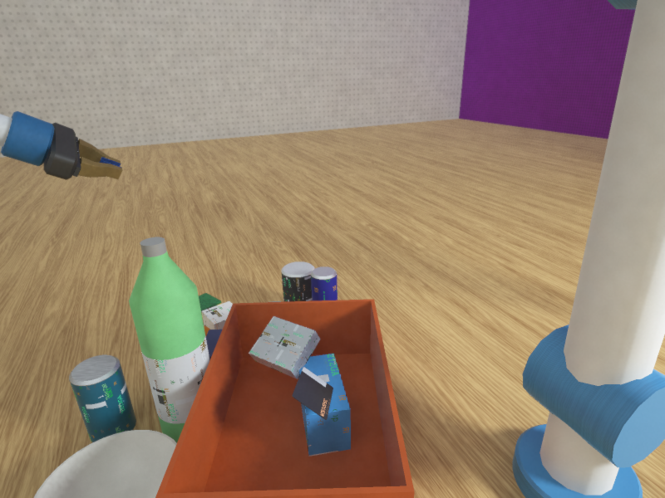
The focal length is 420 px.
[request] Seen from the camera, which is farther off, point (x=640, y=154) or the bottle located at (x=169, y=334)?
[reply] bottle located at (x=169, y=334)
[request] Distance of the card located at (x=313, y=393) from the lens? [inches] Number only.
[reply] 22.2
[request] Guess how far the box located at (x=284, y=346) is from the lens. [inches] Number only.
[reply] 26.1
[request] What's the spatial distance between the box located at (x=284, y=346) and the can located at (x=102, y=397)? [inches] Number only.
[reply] 10.5
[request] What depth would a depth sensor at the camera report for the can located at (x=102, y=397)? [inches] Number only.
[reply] 23.2
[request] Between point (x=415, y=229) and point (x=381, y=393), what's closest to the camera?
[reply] point (x=381, y=393)
